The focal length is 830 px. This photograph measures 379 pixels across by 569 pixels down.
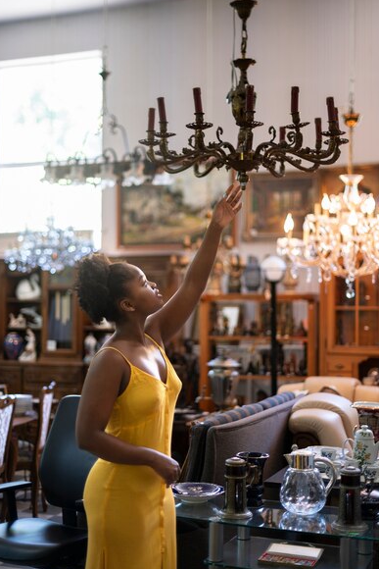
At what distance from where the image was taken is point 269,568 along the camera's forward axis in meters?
2.84

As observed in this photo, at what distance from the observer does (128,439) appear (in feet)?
8.35

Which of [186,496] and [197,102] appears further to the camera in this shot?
[197,102]

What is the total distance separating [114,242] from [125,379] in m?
8.11

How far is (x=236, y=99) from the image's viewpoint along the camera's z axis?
12.5 ft

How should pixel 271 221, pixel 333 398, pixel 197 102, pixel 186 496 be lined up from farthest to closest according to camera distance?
pixel 271 221, pixel 333 398, pixel 197 102, pixel 186 496

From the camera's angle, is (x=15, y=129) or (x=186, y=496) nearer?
(x=186, y=496)

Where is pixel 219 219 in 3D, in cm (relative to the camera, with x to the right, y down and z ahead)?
(11, -23, 293)

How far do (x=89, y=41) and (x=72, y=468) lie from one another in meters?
8.36

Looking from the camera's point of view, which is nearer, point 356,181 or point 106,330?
point 356,181

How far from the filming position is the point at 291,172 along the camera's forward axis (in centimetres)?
967

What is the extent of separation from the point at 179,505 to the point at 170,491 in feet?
1.47

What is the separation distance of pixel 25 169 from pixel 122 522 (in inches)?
371

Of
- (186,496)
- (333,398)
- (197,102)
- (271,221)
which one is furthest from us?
(271,221)

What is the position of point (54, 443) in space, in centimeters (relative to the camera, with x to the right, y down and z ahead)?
(-66, 77, 401)

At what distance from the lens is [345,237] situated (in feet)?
21.9

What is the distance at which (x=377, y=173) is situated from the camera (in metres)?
9.21

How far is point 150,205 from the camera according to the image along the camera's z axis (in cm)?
1037

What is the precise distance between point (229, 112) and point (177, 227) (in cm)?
156

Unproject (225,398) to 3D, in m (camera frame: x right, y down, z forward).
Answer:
(0.32, 1.00, 7.21)

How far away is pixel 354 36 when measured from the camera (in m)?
9.77

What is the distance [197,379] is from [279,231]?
200 centimetres

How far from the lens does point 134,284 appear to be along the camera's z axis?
2.69m
